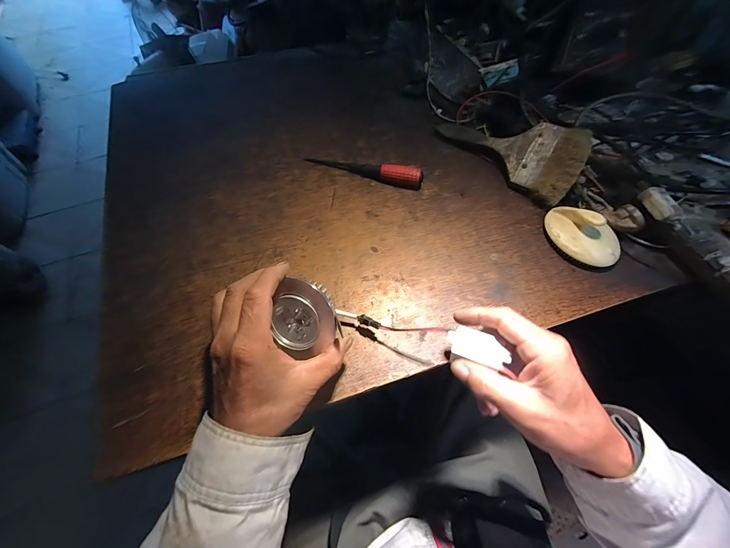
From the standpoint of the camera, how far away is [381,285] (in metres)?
0.368

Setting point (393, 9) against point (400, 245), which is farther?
point (393, 9)

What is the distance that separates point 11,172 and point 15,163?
87 mm

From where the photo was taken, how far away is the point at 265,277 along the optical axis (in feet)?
0.858

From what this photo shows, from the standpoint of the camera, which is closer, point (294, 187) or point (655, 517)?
point (655, 517)

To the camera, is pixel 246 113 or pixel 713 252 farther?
pixel 246 113

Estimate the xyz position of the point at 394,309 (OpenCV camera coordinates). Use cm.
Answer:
(3.3, 3.9, 35.4)

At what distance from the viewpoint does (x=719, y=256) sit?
36.7 cm

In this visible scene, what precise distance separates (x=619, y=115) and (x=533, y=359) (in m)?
0.487

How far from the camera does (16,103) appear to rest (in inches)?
65.86

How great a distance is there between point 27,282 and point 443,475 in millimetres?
1608

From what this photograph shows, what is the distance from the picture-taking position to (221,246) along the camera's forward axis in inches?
15.01

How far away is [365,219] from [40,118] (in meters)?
2.394

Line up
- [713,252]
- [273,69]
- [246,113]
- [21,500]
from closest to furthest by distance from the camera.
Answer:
[713,252], [246,113], [273,69], [21,500]

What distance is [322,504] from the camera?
508mm

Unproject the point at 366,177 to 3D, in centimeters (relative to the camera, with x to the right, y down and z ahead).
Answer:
(0.2, -13.6, 44.6)

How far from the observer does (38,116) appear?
1.756 m

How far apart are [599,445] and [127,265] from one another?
1.580ft

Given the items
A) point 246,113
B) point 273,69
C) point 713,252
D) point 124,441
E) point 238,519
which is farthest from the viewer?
point 273,69

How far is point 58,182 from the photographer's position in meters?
1.625

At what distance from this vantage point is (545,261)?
15.54 inches

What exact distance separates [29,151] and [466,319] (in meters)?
2.282

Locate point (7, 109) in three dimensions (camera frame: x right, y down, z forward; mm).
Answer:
(-1885, -866, 1664)
